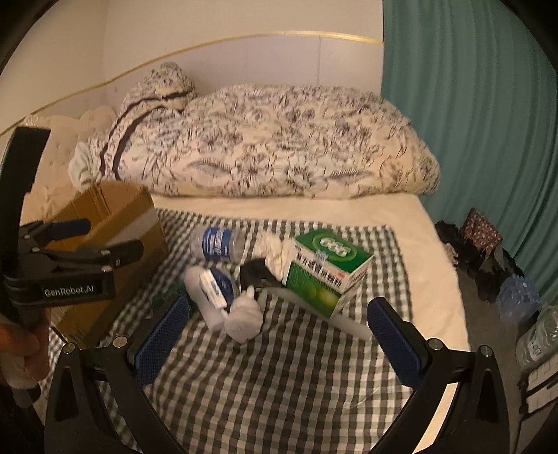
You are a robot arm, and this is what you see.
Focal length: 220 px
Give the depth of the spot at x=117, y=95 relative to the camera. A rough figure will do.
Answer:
Around 113 cm.
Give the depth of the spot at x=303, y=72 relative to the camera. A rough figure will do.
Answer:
Around 90 cm.
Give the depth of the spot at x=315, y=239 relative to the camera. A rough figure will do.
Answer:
Around 29 cm.
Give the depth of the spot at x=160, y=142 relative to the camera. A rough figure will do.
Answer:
Around 51 cm.
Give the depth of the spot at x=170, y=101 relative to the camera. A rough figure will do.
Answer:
Around 67 cm.
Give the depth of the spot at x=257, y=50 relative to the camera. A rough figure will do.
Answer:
Around 85 cm.
